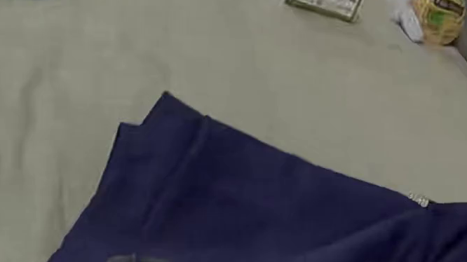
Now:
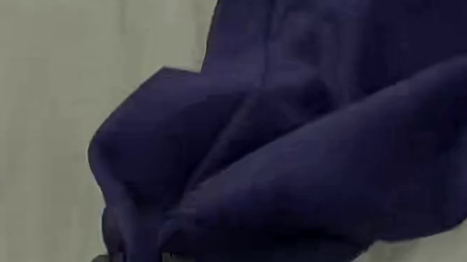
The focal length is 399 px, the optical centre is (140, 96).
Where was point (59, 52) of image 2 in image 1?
out of view
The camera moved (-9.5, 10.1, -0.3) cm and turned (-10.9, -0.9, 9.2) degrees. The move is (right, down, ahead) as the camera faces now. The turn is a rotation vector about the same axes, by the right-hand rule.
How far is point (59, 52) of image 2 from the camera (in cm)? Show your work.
Same point in image 1: out of view, so can't triangulate
Depth by eye ~ 28.7 cm
